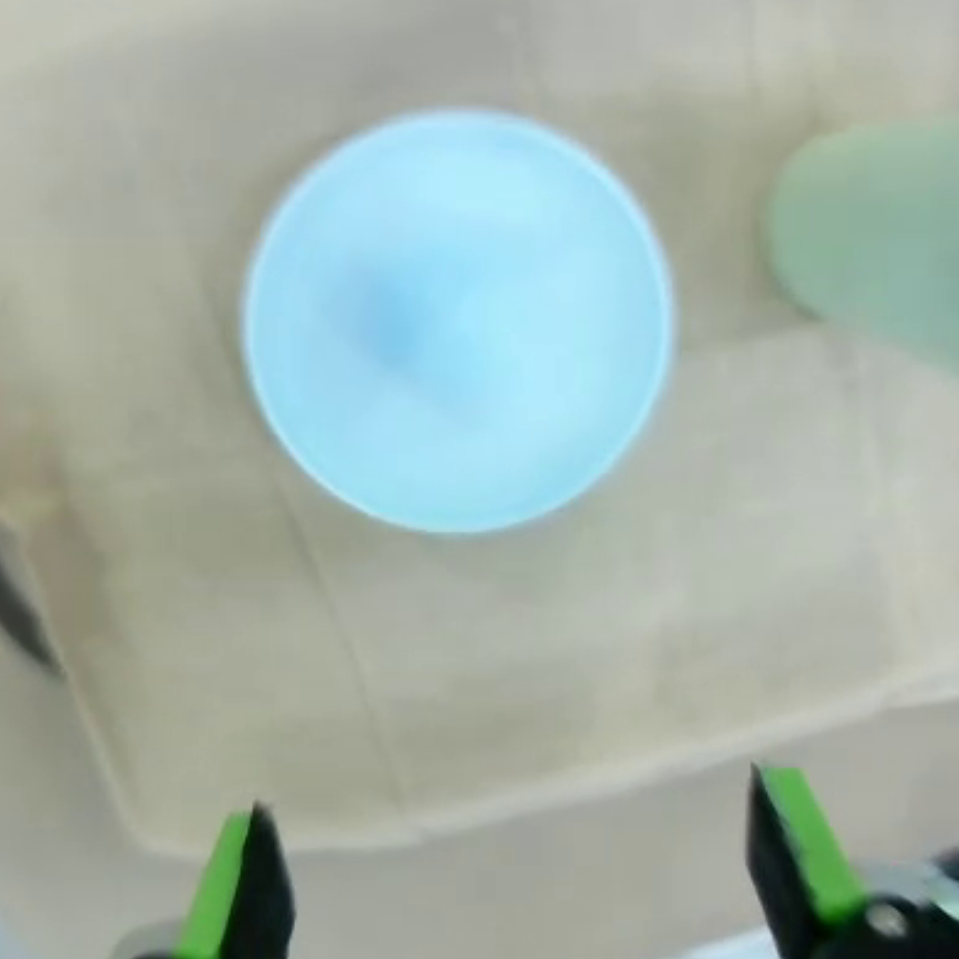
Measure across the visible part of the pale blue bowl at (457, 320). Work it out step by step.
Physical size ≈ 12.5 cm
Edge pixels: (244, 322), (670, 322)
Size in the image = 670 - 244 = 426 px
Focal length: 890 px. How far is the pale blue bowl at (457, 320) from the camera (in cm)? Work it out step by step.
Distance = focal length · physical size / size in the image = 890 · 12.5 / 426 = 26.1 cm
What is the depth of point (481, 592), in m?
0.317
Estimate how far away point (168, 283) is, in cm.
26.4
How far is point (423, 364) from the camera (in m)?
0.265
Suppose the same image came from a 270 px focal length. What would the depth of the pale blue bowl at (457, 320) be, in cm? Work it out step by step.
Distance = focal length · physical size / size in the image = 270 · 12.5 / 426 = 7.9 cm
